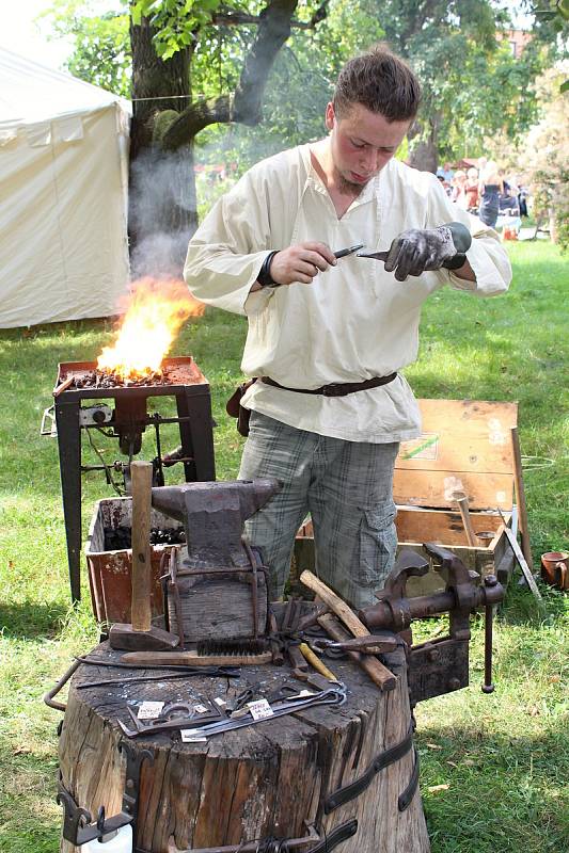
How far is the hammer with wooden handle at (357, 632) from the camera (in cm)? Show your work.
Edges: (309, 570), (390, 689)
Real span ≈ 35.4 cm
Span in pixels = √((390 - 309)² + (689 - 570)²) = 144 px
Focal length ≈ 910 px
Depth = focal length × real span / span in pixels = 910 × 35.4 / 144 = 223.7 cm
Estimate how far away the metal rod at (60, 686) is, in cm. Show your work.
Edges: (76, 658), (58, 711)
Real span ≈ 13.3 cm
Span in pixels = √((76 - 58)² + (711 - 658)²) = 56 px
Depth = focal length × real span / span in pixels = 910 × 13.3 / 56 = 216.1 cm
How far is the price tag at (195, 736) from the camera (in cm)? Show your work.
Edges: (180, 737), (206, 736)
Real span ≈ 5.1 cm
Span in pixels = √((206 - 180)² + (737 - 736)²) = 26 px
Depth = focal length × real span / span in pixels = 910 × 5.1 / 26 = 178.5 cm
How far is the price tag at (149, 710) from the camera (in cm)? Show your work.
Edges: (137, 710), (162, 710)
Real span ≈ 5.2 cm
Span in pixels = 162 - 137 = 25 px
Depth = focal length × real span / span in pixels = 910 × 5.2 / 25 = 189.3 cm
